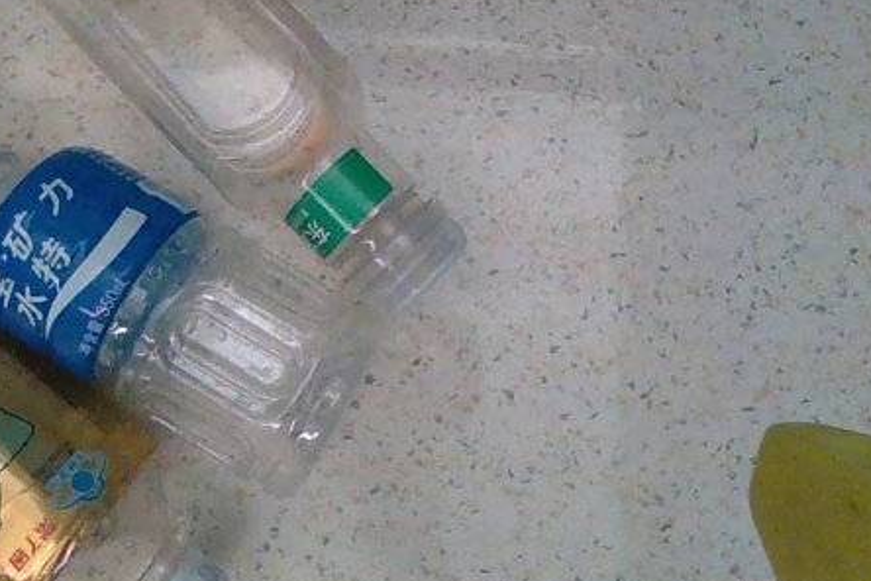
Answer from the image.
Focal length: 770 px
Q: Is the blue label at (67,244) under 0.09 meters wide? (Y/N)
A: Y.
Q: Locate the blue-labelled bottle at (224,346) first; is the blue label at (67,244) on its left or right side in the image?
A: Left.
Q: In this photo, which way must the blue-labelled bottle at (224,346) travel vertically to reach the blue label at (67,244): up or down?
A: Up.
